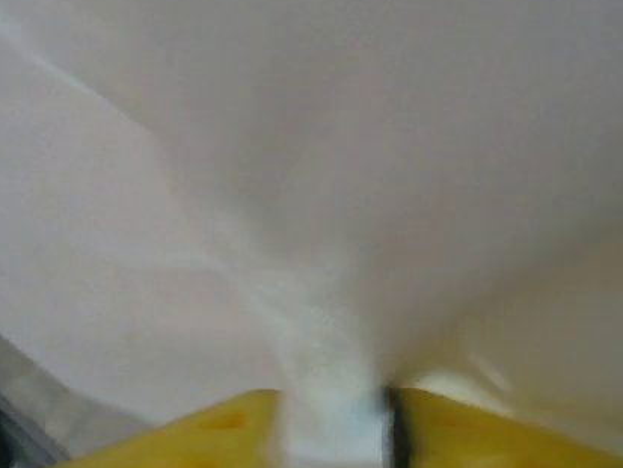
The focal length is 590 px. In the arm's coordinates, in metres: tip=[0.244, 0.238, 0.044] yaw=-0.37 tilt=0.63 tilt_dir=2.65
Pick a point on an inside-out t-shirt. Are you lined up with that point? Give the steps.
Inside-out t-shirt: pixel (380, 135)
Going straight down, the gripper lands at: (418, 337)
Gap right in the image ≈ -0.008 m
Gap up in the image ≈ 0.039 m
Image right, in the arm's axes = (cos(yaw), sin(yaw)) = (cos(-0.37), sin(-0.37)) = (0.932, -0.362)
Image up, in the arm's axes = (-sin(yaw), cos(yaw)) = (0.362, 0.932)
Move = gap right * image right + gap up * image up = -0.008 * (0.932, -0.362) + 0.039 * (0.362, 0.932) = (0.007, 0.039) m
Goal = tip + move = (0.244, 0.238) + (0.007, 0.039) = (0.251, 0.277) m
Length of the move = sqrt(0.007^2 + 0.039^2) = 0.040 m
Lined up (within 0.02 m)? 0.040 >= 0.02, so no
